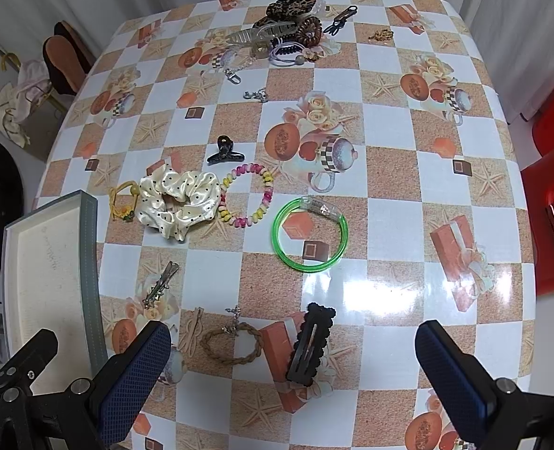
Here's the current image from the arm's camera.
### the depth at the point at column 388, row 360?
249 millimetres

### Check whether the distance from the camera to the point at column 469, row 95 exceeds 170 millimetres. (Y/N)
Y

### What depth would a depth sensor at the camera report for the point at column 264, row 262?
296 millimetres

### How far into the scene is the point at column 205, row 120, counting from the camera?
362 millimetres

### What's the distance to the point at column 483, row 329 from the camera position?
236 millimetres

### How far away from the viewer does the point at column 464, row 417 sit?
58 millimetres

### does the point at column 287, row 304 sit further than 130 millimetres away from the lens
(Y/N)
Y

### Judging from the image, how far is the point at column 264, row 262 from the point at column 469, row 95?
364 millimetres

